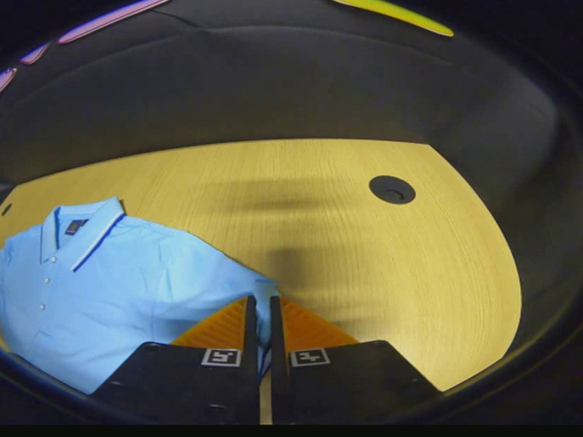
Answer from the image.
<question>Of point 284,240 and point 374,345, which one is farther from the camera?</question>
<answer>point 284,240</answer>
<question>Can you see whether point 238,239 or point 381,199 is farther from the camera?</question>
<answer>point 381,199</answer>
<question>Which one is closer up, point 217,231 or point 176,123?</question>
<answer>point 217,231</answer>
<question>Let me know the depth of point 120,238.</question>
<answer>around 17 cm</answer>
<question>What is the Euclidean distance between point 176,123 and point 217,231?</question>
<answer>around 20 cm</answer>
